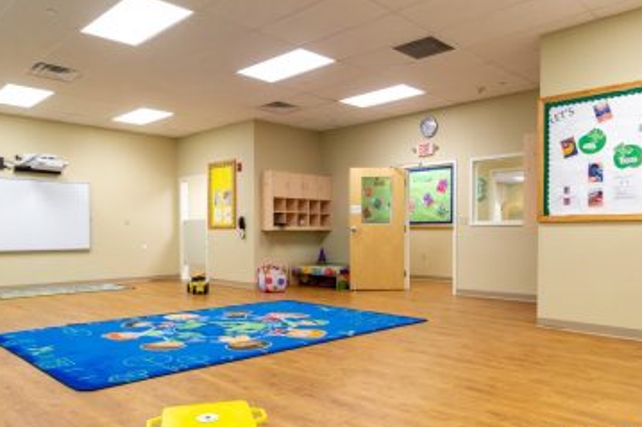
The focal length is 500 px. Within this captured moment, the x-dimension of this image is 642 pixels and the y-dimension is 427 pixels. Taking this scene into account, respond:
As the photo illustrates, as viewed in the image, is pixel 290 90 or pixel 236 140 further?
pixel 236 140

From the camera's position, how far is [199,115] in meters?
8.35

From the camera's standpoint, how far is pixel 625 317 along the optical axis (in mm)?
4361

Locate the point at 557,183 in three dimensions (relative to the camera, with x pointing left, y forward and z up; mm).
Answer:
(-2306, 4856, 284)

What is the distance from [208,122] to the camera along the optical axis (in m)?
8.88

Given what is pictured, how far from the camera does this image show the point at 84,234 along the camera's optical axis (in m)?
8.91

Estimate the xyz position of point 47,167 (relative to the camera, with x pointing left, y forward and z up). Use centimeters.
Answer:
(457, 842, 75)

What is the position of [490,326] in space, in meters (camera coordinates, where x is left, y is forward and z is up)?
(-1.73, 4.96, -1.16)

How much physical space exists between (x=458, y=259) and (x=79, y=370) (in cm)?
558

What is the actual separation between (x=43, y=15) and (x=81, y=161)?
4.86m

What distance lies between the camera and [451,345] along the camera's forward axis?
408 cm

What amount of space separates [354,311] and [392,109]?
3.74 metres

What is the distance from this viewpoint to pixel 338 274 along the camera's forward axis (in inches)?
322

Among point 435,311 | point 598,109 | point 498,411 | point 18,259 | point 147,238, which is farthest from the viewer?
point 147,238

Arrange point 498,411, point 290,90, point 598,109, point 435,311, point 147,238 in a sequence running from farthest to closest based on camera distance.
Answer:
point 147,238 → point 290,90 → point 435,311 → point 598,109 → point 498,411

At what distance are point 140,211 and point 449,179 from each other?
5886mm

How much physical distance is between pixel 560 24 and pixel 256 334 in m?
4.05

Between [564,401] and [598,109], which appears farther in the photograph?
[598,109]

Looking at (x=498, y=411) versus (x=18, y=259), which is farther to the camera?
(x=18, y=259)

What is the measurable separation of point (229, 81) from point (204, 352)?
153 inches

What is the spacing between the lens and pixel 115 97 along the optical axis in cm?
725

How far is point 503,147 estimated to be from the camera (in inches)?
282

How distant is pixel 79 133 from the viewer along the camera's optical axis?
9.03m
